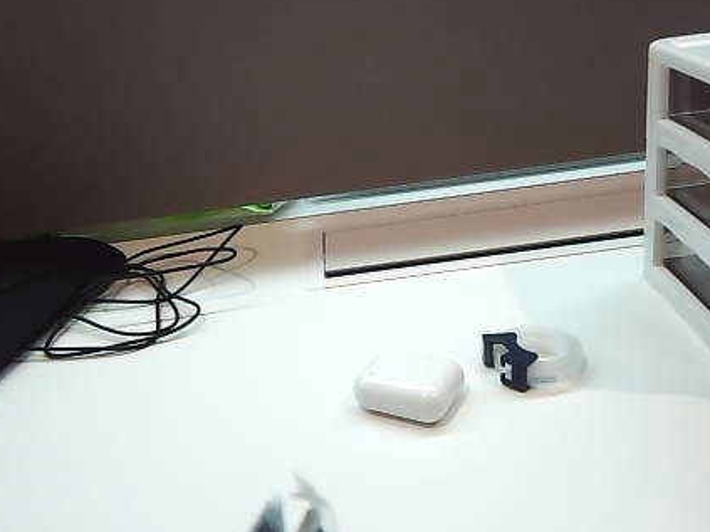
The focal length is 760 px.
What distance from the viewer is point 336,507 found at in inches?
14.19

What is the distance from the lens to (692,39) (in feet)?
1.469

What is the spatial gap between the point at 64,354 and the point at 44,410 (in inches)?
2.48

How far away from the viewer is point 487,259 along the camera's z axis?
577 mm

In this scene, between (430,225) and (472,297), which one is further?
(430,225)

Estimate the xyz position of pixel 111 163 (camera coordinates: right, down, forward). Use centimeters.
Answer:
(-21.3, -9.0, 67.0)

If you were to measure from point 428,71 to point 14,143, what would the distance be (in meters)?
0.360

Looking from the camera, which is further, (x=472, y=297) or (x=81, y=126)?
(x=81, y=126)

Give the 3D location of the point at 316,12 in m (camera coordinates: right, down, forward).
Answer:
(-0.031, -0.207, 0.614)

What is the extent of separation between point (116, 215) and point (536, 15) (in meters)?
0.406

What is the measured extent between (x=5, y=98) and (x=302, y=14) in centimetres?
25.8

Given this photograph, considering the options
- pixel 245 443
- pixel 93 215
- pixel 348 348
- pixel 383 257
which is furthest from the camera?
pixel 93 215

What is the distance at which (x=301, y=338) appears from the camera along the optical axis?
19.91 inches

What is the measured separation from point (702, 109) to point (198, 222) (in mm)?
450

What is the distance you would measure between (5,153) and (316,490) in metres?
0.453

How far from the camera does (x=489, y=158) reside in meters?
0.682

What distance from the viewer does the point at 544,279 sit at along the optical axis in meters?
0.534

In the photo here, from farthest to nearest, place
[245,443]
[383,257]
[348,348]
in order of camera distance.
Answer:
1. [383,257]
2. [348,348]
3. [245,443]

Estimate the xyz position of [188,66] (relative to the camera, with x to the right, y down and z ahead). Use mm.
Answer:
(-139, -167, 632)

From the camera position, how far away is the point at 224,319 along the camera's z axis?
54.5cm

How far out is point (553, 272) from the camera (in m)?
0.543

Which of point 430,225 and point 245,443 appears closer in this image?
point 245,443

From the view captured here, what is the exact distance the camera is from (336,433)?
409mm
